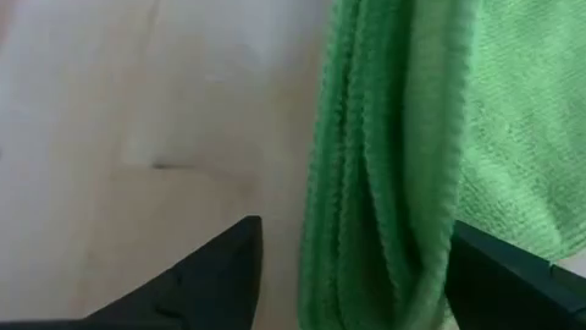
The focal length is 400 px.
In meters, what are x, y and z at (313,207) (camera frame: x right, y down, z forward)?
(0.005, 0.011, 0.105)

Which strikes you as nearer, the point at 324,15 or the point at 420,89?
the point at 420,89

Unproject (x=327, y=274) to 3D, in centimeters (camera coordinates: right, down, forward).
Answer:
(0.9, 2.8, 10.3)

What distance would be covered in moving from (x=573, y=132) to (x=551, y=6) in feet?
0.162

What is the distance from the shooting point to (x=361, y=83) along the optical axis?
102 mm

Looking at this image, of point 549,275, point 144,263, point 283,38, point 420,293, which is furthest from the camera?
point 283,38

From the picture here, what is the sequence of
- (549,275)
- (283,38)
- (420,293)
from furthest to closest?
(283,38) > (420,293) > (549,275)

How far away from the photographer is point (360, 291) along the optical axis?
10.2 centimetres

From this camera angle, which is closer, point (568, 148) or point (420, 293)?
point (420, 293)

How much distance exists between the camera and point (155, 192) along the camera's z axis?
0.123m

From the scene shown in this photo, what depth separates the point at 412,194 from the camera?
3.73 inches

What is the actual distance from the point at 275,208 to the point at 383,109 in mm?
46

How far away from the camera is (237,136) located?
0.431 feet

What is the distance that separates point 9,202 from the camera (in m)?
0.119

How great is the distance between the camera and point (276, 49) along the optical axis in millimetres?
146

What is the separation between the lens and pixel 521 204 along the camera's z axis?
0.115 meters

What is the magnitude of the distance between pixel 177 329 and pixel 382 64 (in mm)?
76

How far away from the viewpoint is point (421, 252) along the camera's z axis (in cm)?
9.3

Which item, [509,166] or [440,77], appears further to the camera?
[509,166]

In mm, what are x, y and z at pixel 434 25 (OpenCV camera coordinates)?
(31, -31, 86)

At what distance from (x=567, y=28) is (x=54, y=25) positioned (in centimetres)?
18.3

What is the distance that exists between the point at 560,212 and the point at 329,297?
3.04 inches

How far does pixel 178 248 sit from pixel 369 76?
0.072m
